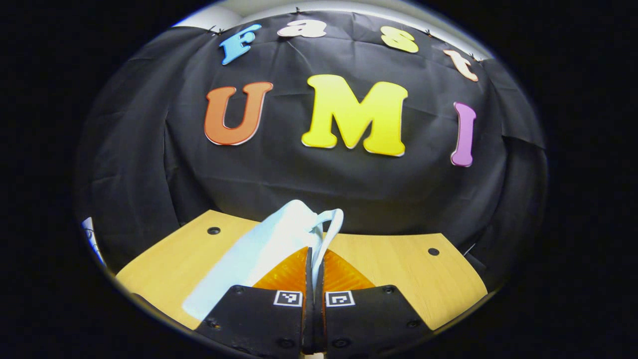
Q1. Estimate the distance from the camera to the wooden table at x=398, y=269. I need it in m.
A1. Looks like 0.364 m.

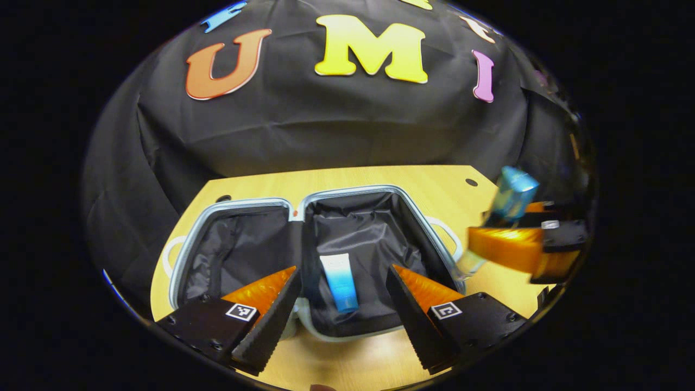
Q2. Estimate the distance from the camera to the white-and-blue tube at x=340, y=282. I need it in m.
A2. Looks like 0.228 m.

